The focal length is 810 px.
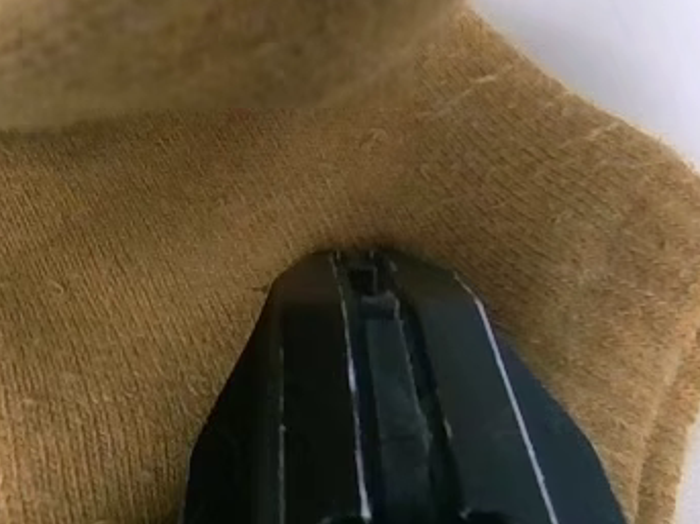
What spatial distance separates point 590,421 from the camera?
0.294 feet

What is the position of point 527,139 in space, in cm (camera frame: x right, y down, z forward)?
(2.0, -1.4, 9.5)

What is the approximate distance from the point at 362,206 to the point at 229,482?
0.041 m

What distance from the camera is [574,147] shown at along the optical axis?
0.309 ft

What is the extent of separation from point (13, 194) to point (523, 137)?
0.058 m

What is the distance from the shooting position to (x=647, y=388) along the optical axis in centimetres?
9.0

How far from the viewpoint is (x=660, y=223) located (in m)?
0.092

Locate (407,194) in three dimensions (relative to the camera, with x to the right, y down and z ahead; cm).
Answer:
(0.6, -0.8, 9.5)

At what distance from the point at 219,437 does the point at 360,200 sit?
0.038m

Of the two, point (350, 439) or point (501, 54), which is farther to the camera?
point (501, 54)

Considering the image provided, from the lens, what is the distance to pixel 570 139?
0.309ft

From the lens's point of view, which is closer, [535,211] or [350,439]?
[350,439]

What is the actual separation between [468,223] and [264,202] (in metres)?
0.023

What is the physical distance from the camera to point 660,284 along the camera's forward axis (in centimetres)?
9.1

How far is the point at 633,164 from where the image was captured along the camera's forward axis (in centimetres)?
9.3

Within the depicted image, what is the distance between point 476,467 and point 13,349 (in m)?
0.046

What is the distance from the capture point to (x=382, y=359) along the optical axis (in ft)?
0.228

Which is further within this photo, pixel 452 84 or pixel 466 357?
pixel 452 84

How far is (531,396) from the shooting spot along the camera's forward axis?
69 mm

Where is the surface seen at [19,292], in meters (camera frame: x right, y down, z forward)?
(-0.034, 0.003, 0.081)
